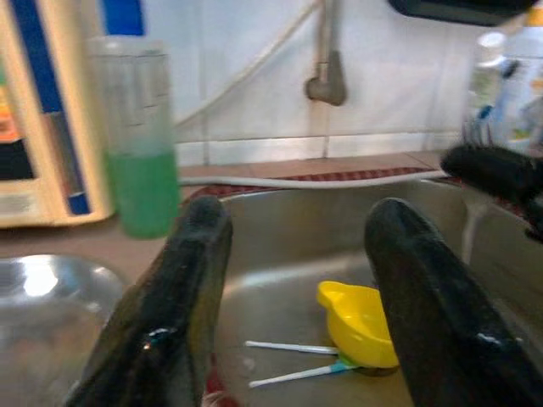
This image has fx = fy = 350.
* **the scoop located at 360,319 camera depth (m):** 0.370
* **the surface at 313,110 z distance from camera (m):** 0.519
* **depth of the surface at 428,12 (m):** 0.495
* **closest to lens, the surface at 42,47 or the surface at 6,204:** surface at 42,47
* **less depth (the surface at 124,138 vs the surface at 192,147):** surface at 124,138
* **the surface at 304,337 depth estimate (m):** 0.414
